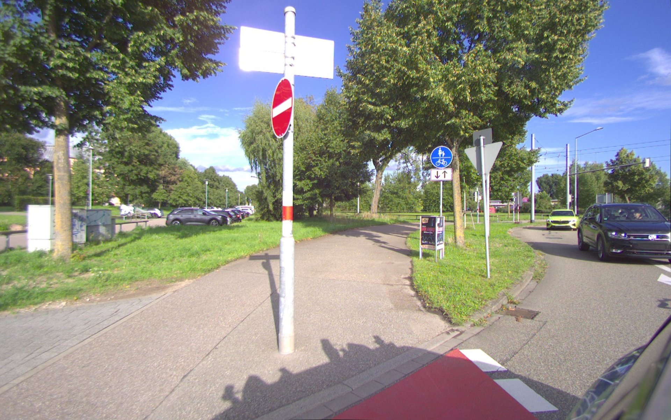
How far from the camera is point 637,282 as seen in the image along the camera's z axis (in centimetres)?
696

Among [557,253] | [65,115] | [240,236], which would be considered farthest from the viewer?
[240,236]

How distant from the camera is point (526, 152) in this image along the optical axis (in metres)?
28.7

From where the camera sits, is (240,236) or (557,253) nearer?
(557,253)

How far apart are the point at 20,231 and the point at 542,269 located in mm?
16610

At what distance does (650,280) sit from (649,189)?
51802 mm

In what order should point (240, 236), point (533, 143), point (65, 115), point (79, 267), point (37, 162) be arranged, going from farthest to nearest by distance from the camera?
1. point (37, 162)
2. point (533, 143)
3. point (240, 236)
4. point (65, 115)
5. point (79, 267)

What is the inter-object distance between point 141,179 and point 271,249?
73526 millimetres

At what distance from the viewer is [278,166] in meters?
27.2

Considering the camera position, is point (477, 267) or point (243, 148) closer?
point (477, 267)

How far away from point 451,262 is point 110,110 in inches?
338

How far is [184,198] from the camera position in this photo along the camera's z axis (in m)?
69.5

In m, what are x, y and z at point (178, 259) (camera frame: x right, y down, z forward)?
(-3.81, 1.29, 8.68)

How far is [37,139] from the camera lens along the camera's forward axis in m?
58.9

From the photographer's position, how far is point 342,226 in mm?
20121

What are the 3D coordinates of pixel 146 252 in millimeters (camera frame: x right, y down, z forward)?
(-4907, 1194, 9205)

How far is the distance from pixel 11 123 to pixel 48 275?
3699 mm

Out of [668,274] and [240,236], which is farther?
[240,236]

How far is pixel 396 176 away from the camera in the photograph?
260 ft

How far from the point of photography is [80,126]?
28.5 ft

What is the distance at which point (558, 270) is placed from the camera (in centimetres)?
839

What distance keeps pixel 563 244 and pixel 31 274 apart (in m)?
16.9

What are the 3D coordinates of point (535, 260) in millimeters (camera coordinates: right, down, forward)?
(5376, 1389, 9134)
